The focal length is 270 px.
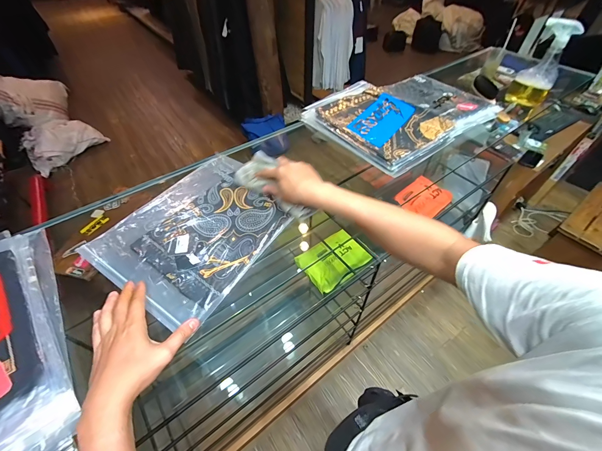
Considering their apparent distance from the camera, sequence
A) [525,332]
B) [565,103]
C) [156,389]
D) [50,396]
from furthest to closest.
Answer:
[565,103] > [156,389] > [50,396] > [525,332]

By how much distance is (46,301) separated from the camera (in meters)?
0.416

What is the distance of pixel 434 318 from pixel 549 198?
4.586ft

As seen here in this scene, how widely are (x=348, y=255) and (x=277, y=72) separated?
6.522 ft

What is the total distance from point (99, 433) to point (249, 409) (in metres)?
1.194

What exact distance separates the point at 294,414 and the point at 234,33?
2619 millimetres

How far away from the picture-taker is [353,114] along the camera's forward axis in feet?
2.497

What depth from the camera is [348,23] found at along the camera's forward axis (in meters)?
2.340

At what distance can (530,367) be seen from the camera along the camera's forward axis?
0.812 ft

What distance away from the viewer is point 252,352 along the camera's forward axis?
1375mm

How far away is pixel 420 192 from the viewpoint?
1.380m

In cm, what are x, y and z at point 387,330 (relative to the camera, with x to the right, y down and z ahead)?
(49.8, 60.3, 156.8)

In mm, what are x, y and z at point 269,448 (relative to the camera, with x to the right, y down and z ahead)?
(-138, 989, 1207)

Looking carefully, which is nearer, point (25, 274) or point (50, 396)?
point (50, 396)

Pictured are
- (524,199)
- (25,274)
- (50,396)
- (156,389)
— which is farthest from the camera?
(524,199)

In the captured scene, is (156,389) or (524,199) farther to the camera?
(524,199)

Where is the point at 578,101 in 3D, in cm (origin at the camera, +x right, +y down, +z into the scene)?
(165.0, -74.0, 161.9)

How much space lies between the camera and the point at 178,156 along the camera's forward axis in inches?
102.97

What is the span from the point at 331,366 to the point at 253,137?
196.7cm

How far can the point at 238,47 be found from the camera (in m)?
2.226

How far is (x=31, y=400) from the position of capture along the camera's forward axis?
12.48 inches

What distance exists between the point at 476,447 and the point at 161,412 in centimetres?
115.5

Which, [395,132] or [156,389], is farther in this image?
[156,389]
